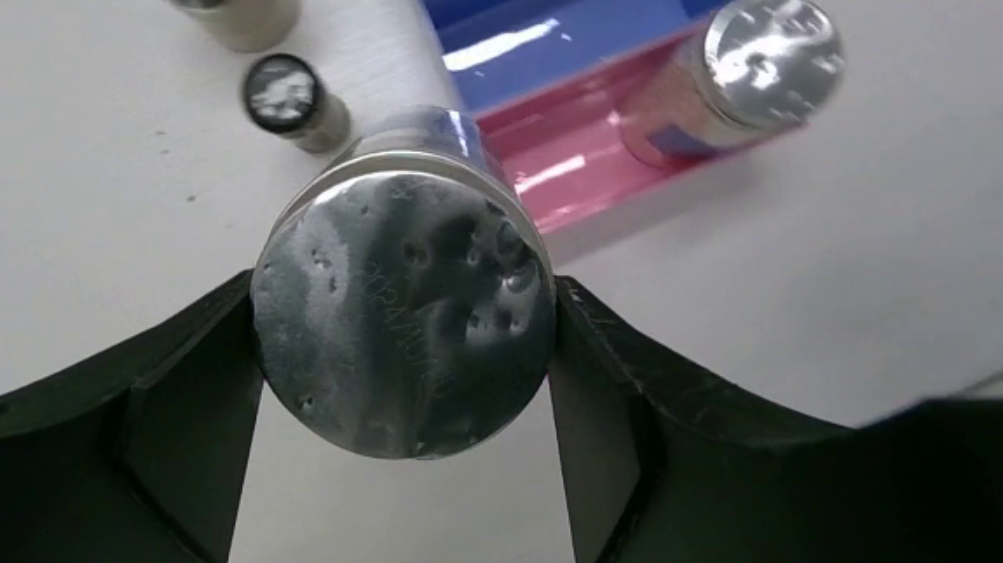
closest to cam between the silver-topped bottle seen at <761, 70> and the small black-capped bottle seen at <288, 100>?
[A] the small black-capped bottle
[B] the silver-topped bottle
Answer: B
How far is the small black-capped bottle seen at <288, 100> from the silver-topped bottle seen at <761, 70>?
[A] 3.9 in
[B] 8.6 in
[C] 18.8 in
Answer: B
How wide is the silver-topped bottle seen at <761, 70> from the gripper's point of view?
[A] 6.9 in
[B] 2.1 in
[C] 3.8 in
[D] 1.2 in
Answer: B
